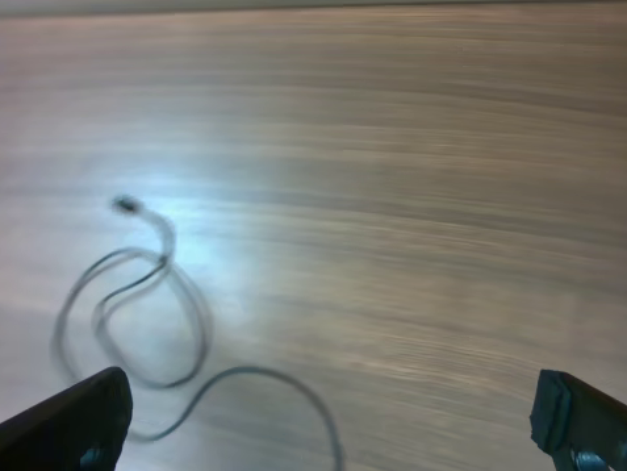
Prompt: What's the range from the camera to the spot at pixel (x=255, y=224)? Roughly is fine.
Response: I'd estimate 46 centimetres.

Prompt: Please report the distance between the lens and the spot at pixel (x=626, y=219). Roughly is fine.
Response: Looks like 36 centimetres.

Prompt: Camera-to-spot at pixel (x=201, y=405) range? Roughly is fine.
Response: I'd estimate 44 centimetres.

